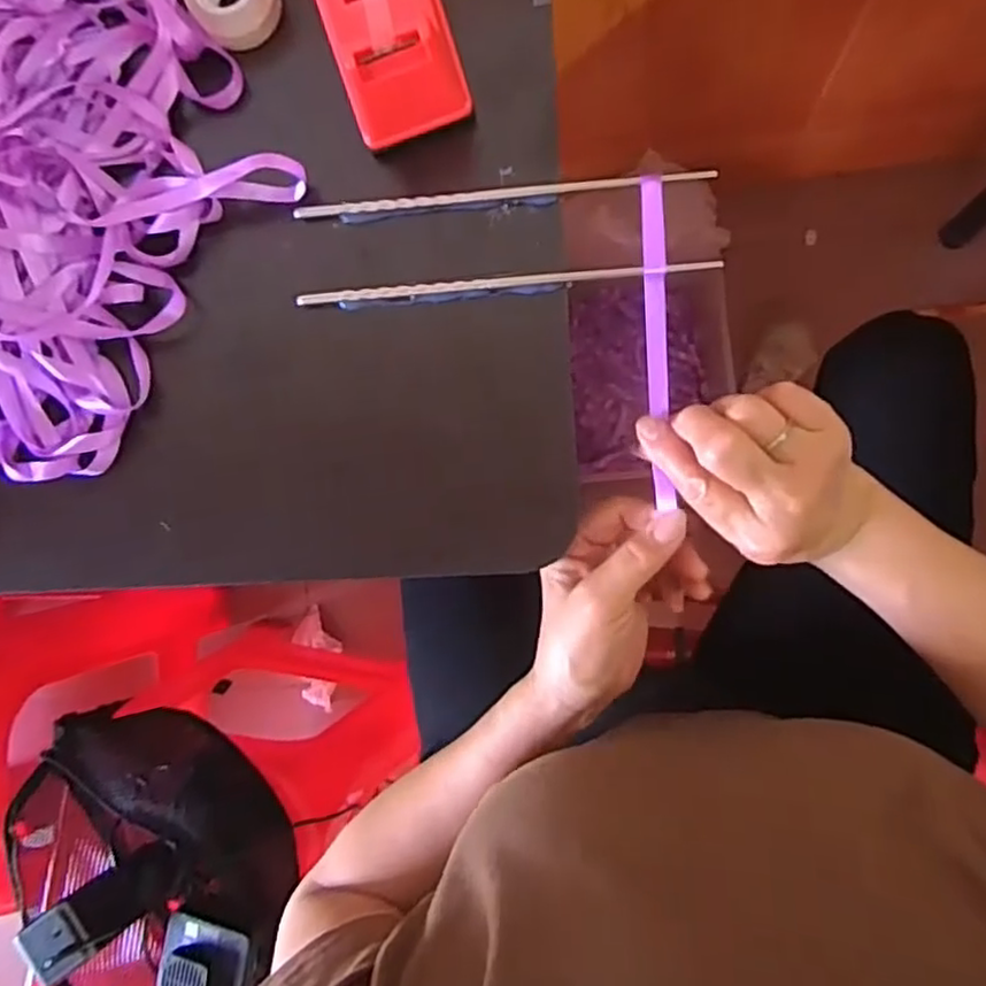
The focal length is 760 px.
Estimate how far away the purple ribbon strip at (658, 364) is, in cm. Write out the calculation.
Endpoints: (650, 175), (665, 511)
Real span ≈ 17.4 cm
Span in the image = √((665 − 650)² + (511 − 175)²) = 336 px
Distance from the camera = focal length × real span / span in the image = 760 × 17.4 / 336 = 39.4 cm
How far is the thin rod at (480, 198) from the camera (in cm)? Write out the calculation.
Endpoints: (294, 214), (717, 175)
Real span ≈ 22.6 cm
Span in the image = √((717 − 294)² + (214 − 175)²) = 425 px
Distance from the camera = focal length × real span / span in the image = 760 × 22.6 / 425 = 40.4 cm
